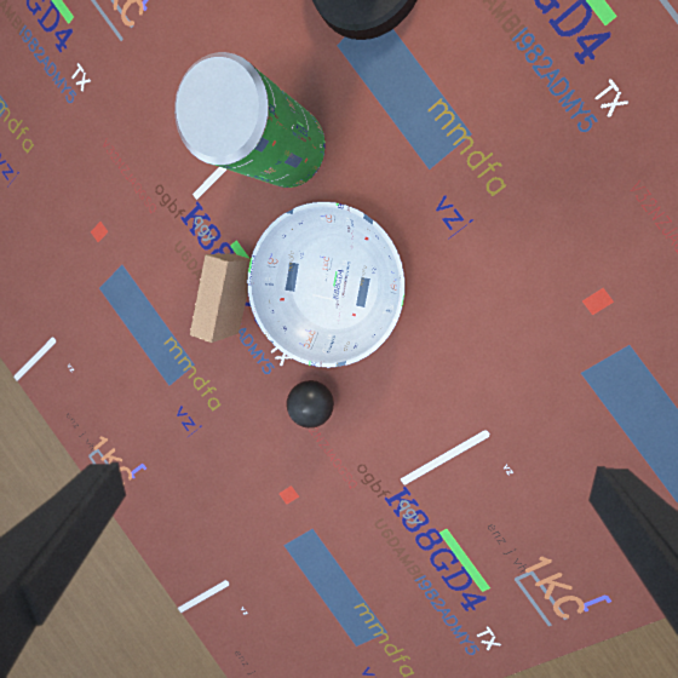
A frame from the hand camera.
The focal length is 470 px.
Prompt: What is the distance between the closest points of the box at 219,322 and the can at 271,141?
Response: ~70 millimetres

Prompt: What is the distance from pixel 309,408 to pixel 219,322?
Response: ~108 millimetres

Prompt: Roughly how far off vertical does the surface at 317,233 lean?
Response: ~55 deg

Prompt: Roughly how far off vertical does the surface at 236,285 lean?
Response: ~0 deg

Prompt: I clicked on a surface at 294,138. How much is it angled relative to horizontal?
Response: ~90 deg

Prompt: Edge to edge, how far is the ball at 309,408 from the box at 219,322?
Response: ~77 millimetres

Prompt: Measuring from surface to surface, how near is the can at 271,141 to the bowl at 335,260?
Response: ~23 millimetres

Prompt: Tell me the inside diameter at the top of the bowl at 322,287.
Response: ~127 millimetres

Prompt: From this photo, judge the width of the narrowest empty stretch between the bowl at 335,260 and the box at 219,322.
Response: ~14 millimetres

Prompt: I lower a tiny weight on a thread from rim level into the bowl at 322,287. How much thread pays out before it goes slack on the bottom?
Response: ~32 millimetres

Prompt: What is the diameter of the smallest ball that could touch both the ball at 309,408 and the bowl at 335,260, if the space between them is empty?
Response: ~22 millimetres

